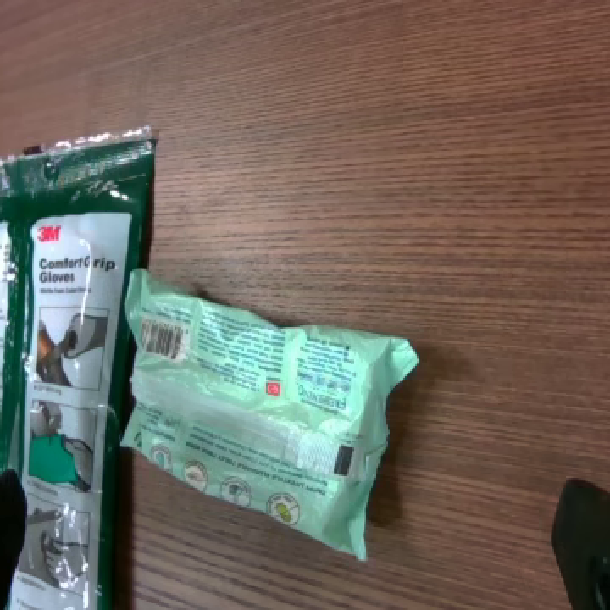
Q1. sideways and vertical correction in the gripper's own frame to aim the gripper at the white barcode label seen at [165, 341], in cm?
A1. 5.2 left; 3.7 down

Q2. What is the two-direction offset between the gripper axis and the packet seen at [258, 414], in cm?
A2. 1.2 left; 5.1 down

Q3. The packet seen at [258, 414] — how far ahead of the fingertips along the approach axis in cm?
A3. 9.6

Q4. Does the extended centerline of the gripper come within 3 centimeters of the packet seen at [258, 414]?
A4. No.

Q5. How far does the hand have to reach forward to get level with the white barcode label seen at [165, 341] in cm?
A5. 12.8

